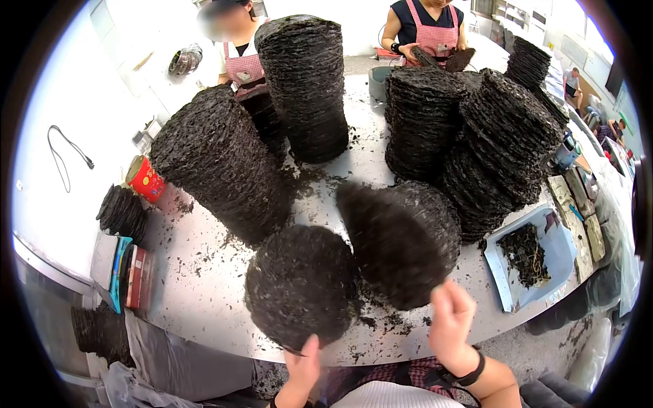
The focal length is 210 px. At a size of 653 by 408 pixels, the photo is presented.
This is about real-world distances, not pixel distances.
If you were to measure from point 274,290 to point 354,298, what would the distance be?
135 millimetres

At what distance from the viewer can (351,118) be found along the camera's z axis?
2.449 feet

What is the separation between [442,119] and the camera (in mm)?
387

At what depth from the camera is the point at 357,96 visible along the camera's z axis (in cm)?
81.3

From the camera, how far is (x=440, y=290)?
204mm

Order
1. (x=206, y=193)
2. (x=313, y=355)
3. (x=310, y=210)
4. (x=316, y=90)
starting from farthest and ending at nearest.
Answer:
(x=310, y=210), (x=316, y=90), (x=206, y=193), (x=313, y=355)

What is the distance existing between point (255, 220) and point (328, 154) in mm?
310

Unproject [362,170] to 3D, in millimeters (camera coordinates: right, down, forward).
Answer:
(97, -112, 628)

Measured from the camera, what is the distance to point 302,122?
516 mm

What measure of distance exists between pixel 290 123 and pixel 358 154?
9.62 inches

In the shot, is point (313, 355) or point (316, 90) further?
point (316, 90)

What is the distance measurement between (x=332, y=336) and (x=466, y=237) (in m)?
0.413

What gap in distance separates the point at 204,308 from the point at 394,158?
0.723m

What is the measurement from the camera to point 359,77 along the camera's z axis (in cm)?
90.2

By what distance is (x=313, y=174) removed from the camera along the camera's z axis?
2.109 feet

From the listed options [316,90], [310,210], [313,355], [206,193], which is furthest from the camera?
[310,210]

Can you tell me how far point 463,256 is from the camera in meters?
0.460

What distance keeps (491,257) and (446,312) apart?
37.9cm

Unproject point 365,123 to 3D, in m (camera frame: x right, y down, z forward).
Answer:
(0.127, -0.314, 0.726)

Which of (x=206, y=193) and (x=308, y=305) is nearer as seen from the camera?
(x=308, y=305)

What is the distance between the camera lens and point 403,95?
39.9 cm

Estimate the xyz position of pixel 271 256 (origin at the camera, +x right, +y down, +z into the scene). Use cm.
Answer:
(-8.3, 6.9, 27.8)

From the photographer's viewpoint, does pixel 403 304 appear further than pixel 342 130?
No
